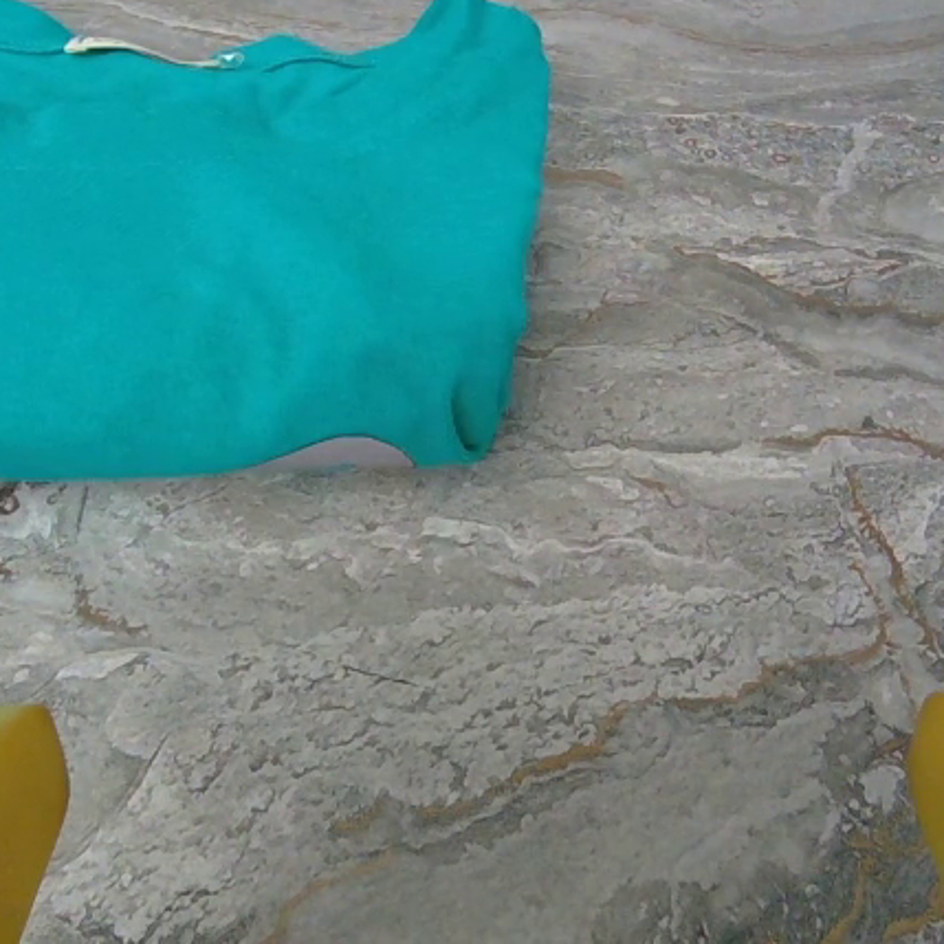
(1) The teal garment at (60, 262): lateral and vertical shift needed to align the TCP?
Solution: 8.9 cm left, 2.5 cm up
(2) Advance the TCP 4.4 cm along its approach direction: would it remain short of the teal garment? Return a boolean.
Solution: True
